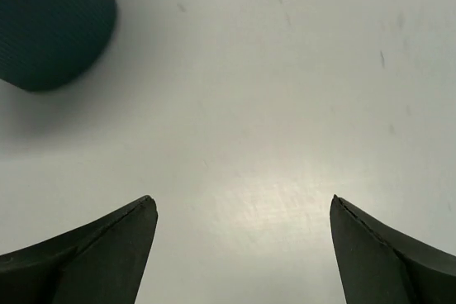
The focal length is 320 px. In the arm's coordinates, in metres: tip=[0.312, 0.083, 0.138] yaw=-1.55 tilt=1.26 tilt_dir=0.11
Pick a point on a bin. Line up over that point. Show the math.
Bin: pixel (49, 24)
Where the gripper would land: (287, 241)
Gap right in the picture ~ -0.209 m
Gap up in the picture ~ 0.195 m
Picture right, in the arm's axes = (cos(yaw), sin(yaw)) = (cos(-1.55), sin(-1.55)) = (0.021, -1.000)
Picture up, in the arm's axes = (-sin(yaw), cos(yaw)) = (1.000, 0.021)
Move = gap right * picture right + gap up * picture up = -0.209 * (0.021, -1.000) + 0.195 * (1.000, 0.021) = (0.191, 0.213) m
New position = tip + move = (0.312, 0.083) + (0.191, 0.213) = (0.503, 0.296) m
Length of the move = sqrt(0.191**2 + 0.213**2) = 0.286 m
Lined up before the move (within 0.02 m)? 0.286 >= 0.02, so no
